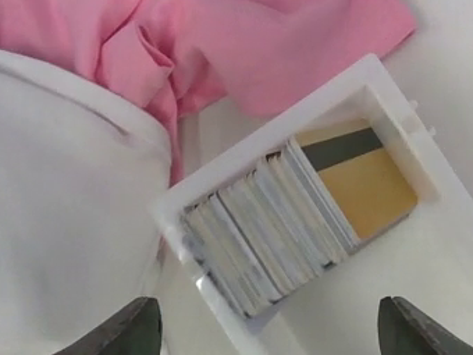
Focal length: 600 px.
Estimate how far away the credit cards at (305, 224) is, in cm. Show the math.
Physical span: about 5.5 cm
Edges: (262, 159), (332, 265)
Apparent span = sqrt((332 - 262)^2 + (265 - 159)^2) = 127 px
Depth = focal length * physical span / apparent span = 600 * 5.5 / 127 = 26.0 cm
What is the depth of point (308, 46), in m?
0.312
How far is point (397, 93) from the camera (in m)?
0.256
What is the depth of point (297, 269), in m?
0.260
